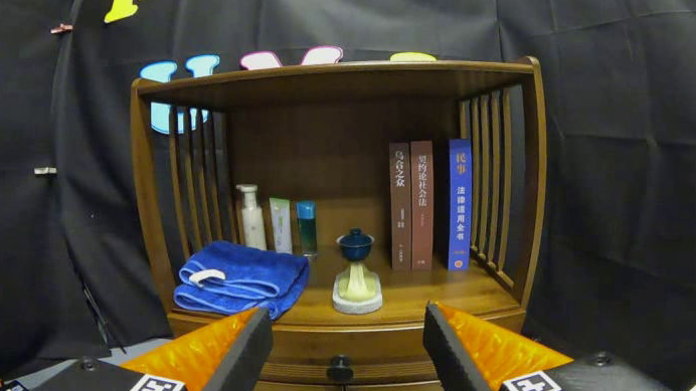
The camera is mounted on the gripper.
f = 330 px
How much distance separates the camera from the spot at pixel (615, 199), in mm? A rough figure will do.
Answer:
676 millimetres
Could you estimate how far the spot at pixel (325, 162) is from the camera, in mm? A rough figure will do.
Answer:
720 millimetres
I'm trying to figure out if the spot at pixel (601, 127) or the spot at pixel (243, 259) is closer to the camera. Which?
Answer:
the spot at pixel (243, 259)
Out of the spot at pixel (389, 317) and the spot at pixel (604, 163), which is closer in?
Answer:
the spot at pixel (389, 317)
